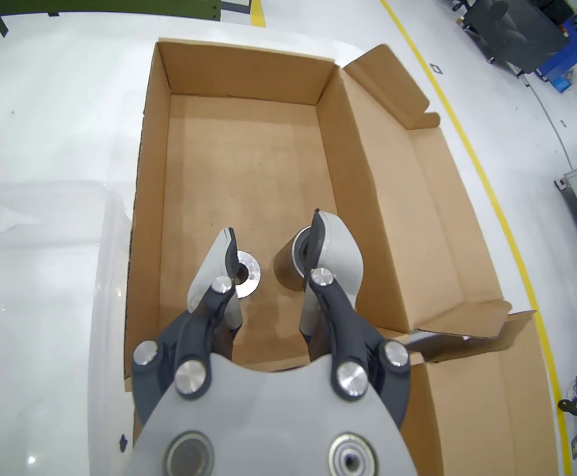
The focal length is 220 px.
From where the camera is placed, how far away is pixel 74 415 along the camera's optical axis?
164 mm

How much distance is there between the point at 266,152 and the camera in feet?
0.903

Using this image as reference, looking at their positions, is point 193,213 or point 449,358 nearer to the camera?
point 449,358

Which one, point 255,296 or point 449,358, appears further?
point 255,296

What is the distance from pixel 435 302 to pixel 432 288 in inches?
0.57

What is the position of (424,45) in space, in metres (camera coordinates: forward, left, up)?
(1.776, -1.302, 1.687)

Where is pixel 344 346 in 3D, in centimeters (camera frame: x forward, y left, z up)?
(6.6, -1.9, -3.5)

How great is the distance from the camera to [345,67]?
10.37 inches

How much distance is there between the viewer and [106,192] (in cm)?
13.0

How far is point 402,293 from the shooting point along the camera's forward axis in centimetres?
18.4

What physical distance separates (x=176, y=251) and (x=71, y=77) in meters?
0.285

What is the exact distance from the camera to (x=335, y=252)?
98 mm

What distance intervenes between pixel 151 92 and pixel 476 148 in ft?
6.646

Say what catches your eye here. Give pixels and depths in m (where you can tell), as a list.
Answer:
- open brown cardboard box [244,148]: 0.270 m
- dark metal-capped cylinder [289,267]: 0.181 m
- silver flanged metal bushing [248,271]

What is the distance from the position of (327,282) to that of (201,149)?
23.9 cm

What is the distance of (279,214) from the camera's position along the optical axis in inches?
9.98

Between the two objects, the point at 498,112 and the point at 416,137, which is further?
the point at 498,112

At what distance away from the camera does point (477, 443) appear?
179 mm
